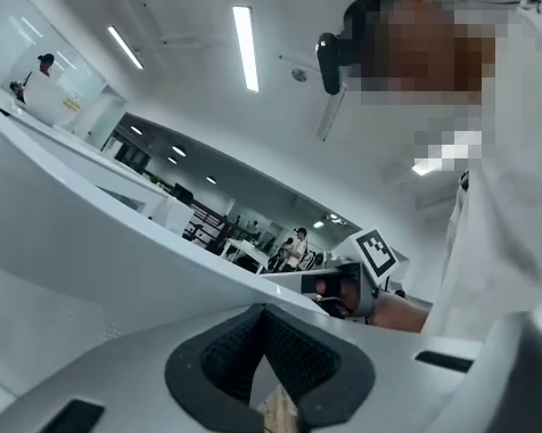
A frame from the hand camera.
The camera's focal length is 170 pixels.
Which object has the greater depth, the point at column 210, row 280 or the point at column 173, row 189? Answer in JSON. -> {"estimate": "point at column 173, row 189"}
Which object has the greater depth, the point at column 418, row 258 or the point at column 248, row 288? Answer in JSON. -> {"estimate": "point at column 418, row 258"}
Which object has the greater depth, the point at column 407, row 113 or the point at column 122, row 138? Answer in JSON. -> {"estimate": "point at column 122, row 138"}
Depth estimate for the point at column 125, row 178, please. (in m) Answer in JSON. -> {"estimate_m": 0.23}
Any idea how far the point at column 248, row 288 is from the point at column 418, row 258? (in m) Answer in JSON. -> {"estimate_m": 4.28}
